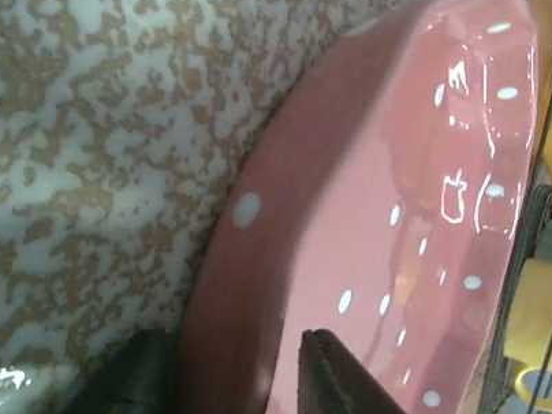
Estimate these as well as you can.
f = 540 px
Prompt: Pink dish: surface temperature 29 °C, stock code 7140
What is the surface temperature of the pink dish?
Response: 29 °C

Prompt: Could you check which is nearer to the camera, the pink plate near <410, 179> or the speckled plate near <40, 111>?
Response: the speckled plate

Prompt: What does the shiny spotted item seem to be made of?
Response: Glazed ceramic or glossy plastic

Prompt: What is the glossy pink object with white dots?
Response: A plate or shallow dish

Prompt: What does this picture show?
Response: A close-up of a glossy pink dish with white spots, tilted beside a mottled brown and white surface, with dark gripper tips at the bottom edge.

